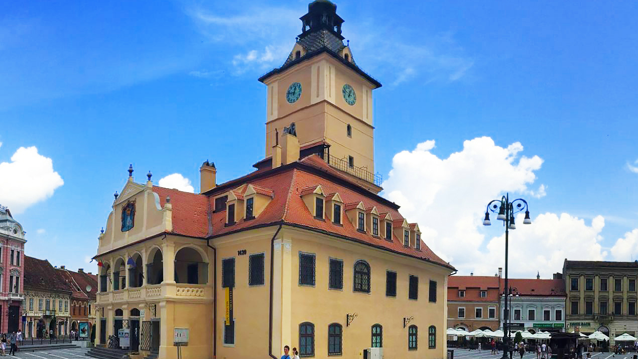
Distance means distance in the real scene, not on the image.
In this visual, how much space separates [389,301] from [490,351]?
30620 mm

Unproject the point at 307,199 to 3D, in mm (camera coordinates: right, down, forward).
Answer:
(-623, 1090, 33105)

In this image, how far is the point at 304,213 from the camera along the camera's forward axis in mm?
32138

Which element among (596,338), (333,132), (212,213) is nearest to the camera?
(212,213)

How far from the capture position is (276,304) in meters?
29.3

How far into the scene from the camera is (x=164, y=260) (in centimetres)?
3312

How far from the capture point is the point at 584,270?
8005 cm

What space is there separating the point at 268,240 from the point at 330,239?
11.8 ft

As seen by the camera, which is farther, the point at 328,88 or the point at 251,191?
the point at 328,88

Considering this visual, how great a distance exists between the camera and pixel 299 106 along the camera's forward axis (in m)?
48.7

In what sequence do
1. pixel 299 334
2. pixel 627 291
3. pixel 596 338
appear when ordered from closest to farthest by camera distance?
pixel 299 334, pixel 596 338, pixel 627 291

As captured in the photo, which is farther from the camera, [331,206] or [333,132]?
[333,132]

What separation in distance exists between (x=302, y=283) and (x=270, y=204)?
17.2 ft

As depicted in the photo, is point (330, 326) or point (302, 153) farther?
point (302, 153)

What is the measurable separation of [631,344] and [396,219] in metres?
52.6

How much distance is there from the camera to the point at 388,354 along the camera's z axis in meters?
37.3

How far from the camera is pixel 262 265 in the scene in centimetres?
3085

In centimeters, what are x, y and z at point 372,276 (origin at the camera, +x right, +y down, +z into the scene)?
(325, 591, 3618)

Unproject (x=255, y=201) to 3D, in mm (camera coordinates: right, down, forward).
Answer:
(-3562, 1205, 33156)

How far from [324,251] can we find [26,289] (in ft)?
178

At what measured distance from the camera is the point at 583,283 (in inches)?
3149

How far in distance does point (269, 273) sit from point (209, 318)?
248 inches

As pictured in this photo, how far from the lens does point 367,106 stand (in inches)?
2072
